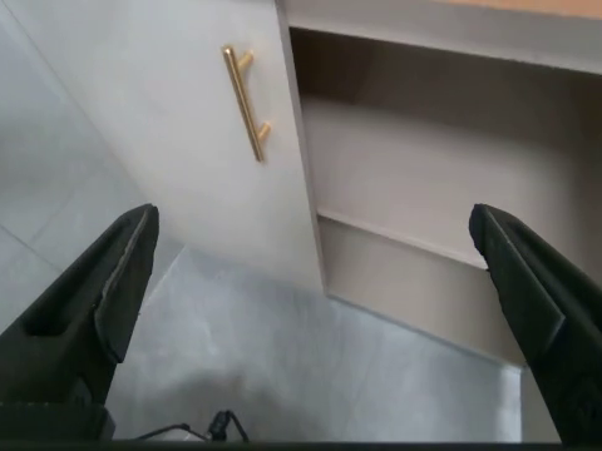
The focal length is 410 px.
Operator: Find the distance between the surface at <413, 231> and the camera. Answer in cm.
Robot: 58.7 cm
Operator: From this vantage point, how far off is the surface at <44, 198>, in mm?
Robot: 722 mm
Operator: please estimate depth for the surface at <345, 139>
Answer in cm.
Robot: 65.3 cm
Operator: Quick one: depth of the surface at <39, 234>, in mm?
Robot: 732 mm
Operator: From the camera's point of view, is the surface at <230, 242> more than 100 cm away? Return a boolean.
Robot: false
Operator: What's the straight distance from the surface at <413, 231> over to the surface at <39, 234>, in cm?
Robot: 65.8 cm
